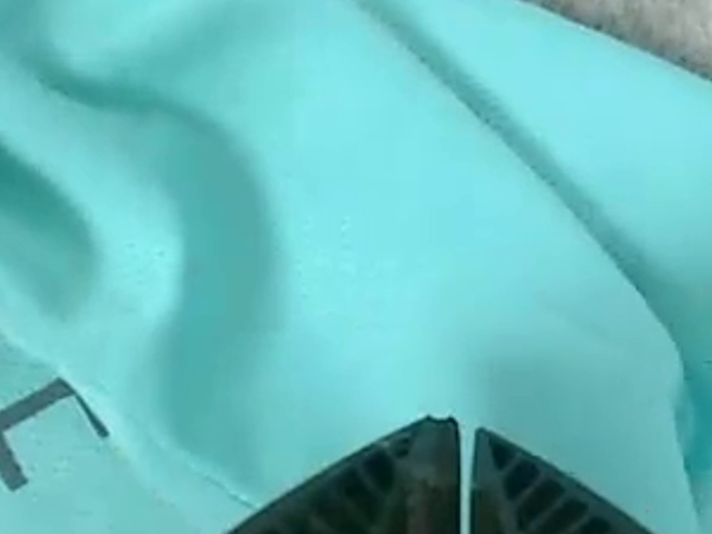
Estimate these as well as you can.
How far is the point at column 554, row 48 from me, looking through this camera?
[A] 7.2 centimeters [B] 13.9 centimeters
[B]
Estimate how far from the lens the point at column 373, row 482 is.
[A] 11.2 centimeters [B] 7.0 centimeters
[A]
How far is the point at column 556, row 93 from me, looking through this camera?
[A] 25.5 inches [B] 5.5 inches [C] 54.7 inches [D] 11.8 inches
[B]
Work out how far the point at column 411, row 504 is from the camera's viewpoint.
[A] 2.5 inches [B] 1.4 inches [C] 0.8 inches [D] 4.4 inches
[D]
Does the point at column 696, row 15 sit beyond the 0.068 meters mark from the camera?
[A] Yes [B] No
[A]
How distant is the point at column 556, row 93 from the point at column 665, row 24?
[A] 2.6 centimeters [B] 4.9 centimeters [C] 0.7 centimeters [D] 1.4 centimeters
[A]
